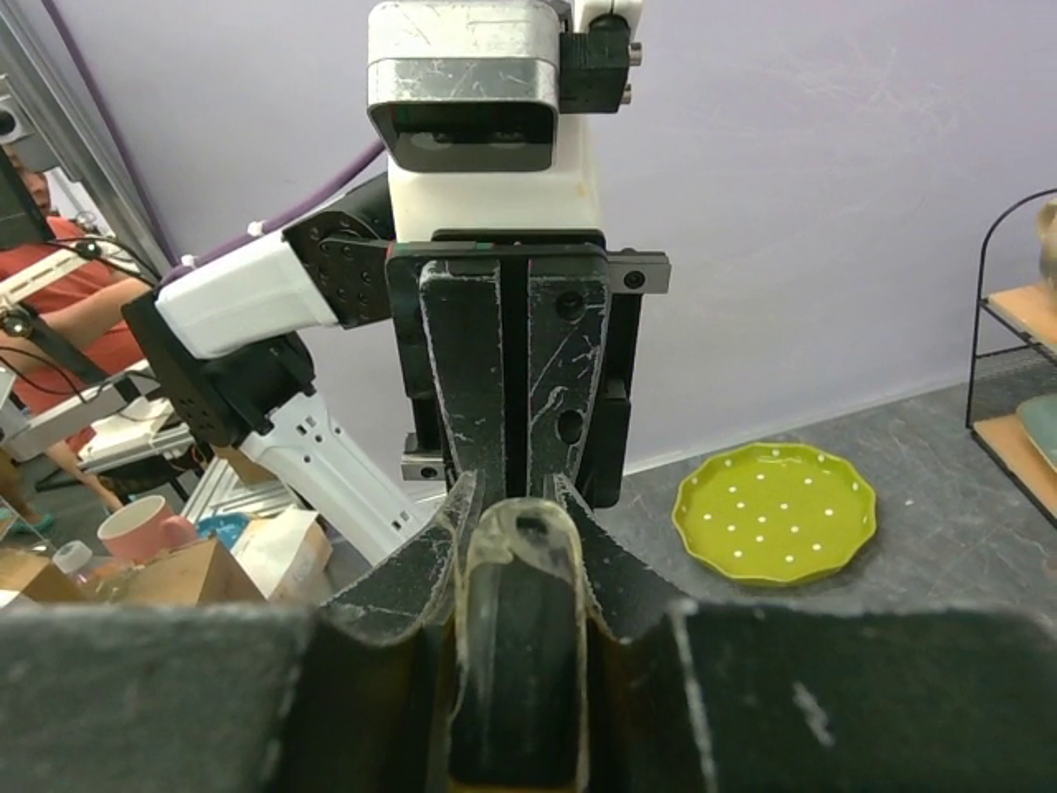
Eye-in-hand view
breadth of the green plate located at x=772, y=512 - 19 cm.
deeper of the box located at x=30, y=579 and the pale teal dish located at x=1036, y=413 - The pale teal dish.
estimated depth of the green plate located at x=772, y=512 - 66 cm.
